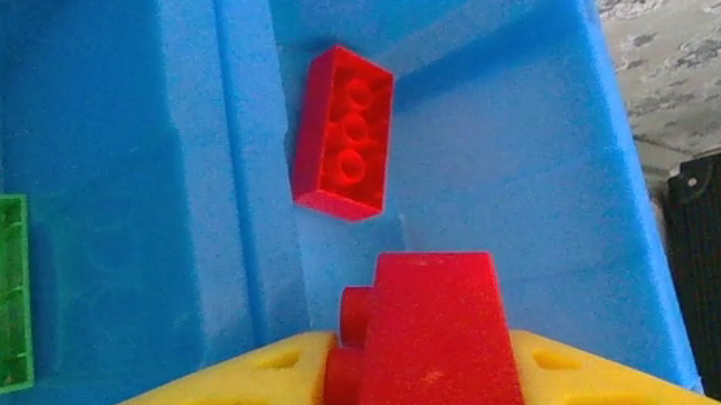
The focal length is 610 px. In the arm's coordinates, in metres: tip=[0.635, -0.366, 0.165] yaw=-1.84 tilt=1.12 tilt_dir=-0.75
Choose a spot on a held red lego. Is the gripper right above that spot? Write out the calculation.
Held red lego: at (434, 331)
Going straight down, the gripper lands at: (324, 377)
Error right in the image ≈ -0.009 m, after correcting for the viewing angle (in raw pixels, the point is right of the landing spot)
Error up in the image ≈ 0.003 m
Image right, in the arm's axes = (cos(yaw), sin(yaw)) = (cos(-1.84), sin(-1.84)) = (-0.266, -0.964)
Image up, in the arm's axes = (-sin(yaw), cos(yaw)) = (0.964, -0.266)
Move = error right * image right + error up * image up = -0.009 * (-0.266, -0.964) + 0.003 * (0.964, -0.266) = (0.005, 0.008) m
Target = tip + move = (0.635, -0.366) + (0.005, 0.008) = (0.640, -0.358) m
Length of the move = sqrt(0.005^2 + 0.008^2) = 0.009 m
Lined up (within 0.02 m)? 0.009 < 0.02, so yes
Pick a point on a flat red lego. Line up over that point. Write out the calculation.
Flat red lego: at (344, 132)
Going straight down, the gripper lands at: (324, 377)
Error right in the image ≈ 0.059 m
Error up in the image ≈ 0.099 m
Image right, in the arm's axes = (cos(yaw), sin(yaw)) = (cos(-1.84), sin(-1.84)) = (-0.266, -0.964)
Image up, in the arm's axes = (-sin(yaw), cos(yaw)) = (0.964, -0.266)
Move = error right * image right + error up * image up = 0.059 * (-0.266, -0.964) + 0.099 * (0.964, -0.266) = (0.080, -0.083) m
Target = tip + move = (0.635, -0.366) + (0.080, -0.083) = (0.715, -0.449) m
Length of the move = sqrt(0.080^2 + (-0.083)^2) = 0.115 m
Lined up before moving (within 0.02 m)? 0.115 >= 0.02, so no
